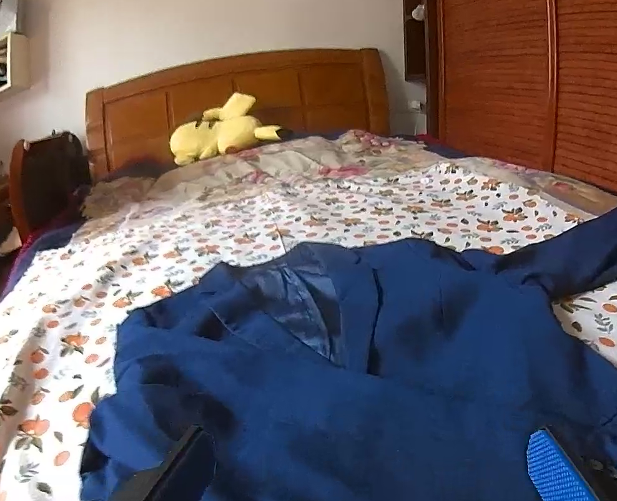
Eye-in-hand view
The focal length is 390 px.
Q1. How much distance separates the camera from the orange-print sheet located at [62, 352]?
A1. 423 millimeters.

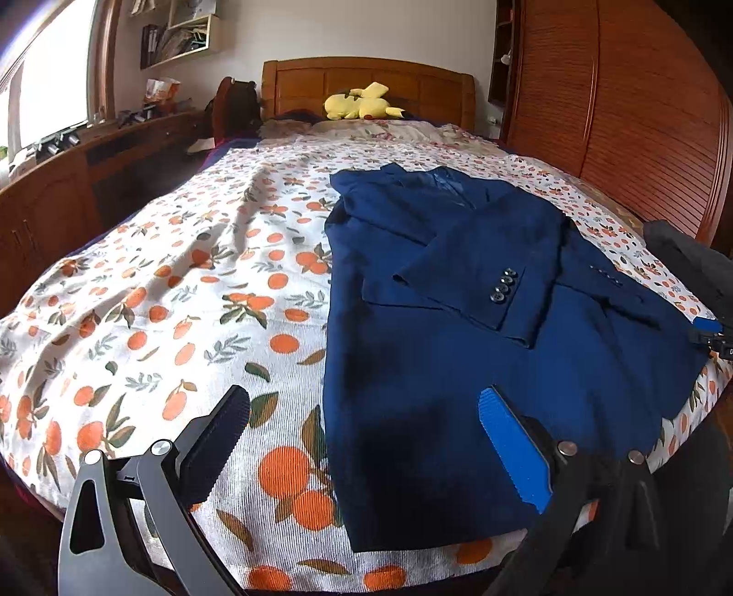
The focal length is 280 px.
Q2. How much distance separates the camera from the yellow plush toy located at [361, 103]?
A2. 1381 millimeters.

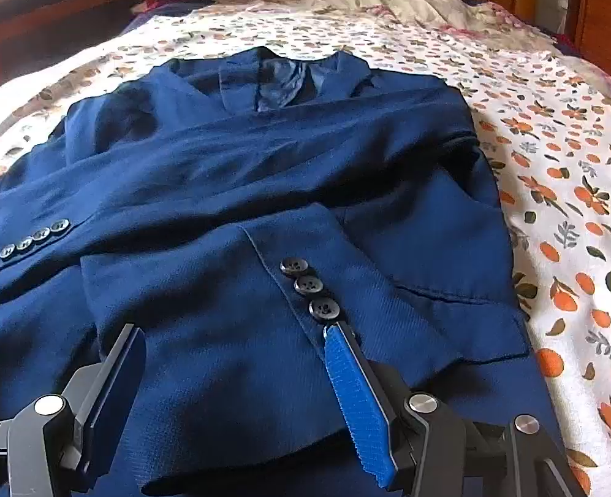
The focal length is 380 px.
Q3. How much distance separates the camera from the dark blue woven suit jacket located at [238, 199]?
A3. 231 millimeters.

